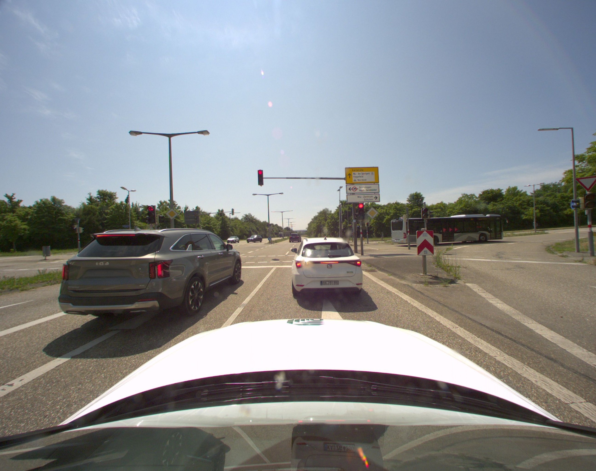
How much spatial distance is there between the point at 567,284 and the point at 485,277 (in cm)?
168

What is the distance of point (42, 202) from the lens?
41.3 meters

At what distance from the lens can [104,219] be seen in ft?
156

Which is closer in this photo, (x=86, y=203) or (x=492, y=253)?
(x=492, y=253)

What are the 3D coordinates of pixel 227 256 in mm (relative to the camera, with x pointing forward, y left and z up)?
(6352, 2112, -637)

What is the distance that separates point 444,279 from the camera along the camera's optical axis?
6245 millimetres

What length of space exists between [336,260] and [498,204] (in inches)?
2826

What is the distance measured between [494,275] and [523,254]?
8.78 meters

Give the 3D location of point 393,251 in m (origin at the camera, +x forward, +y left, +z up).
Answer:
(16.72, -6.87, -1.31)

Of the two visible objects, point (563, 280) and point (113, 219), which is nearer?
point (563, 280)

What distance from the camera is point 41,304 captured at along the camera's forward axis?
5349 millimetres

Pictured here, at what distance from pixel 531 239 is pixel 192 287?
3459 centimetres

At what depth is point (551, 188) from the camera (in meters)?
69.3

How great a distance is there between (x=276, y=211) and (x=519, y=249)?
5986 cm

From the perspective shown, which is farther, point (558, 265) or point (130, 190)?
point (130, 190)

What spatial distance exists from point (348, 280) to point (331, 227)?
59.0m

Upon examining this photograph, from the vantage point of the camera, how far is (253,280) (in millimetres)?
7402

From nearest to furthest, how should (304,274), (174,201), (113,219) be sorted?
(304,274) < (113,219) < (174,201)

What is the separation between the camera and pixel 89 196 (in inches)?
1997

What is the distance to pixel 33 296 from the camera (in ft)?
20.2

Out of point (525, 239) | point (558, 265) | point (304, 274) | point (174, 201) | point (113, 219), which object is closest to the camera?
point (304, 274)

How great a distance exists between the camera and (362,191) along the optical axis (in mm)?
17013

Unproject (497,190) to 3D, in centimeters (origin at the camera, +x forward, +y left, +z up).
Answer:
(6122, -5369, 1190)
